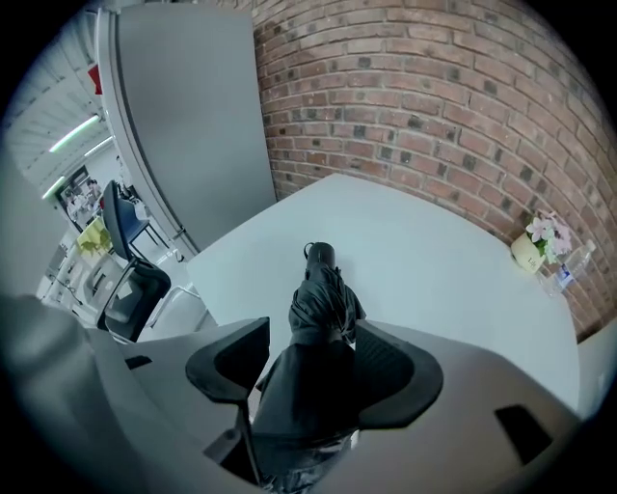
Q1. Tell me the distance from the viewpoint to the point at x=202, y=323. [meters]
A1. Approximately 0.841 meters.

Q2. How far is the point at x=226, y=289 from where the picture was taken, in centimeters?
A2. Its depth is about 22.0 centimeters.

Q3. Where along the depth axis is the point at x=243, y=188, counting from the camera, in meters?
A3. Its depth is about 0.609 meters.

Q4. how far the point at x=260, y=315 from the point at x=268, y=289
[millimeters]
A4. Just about 41 millimeters.

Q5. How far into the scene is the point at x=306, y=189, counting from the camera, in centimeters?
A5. About 45.3 centimeters.

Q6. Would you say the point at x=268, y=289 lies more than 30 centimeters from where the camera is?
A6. no

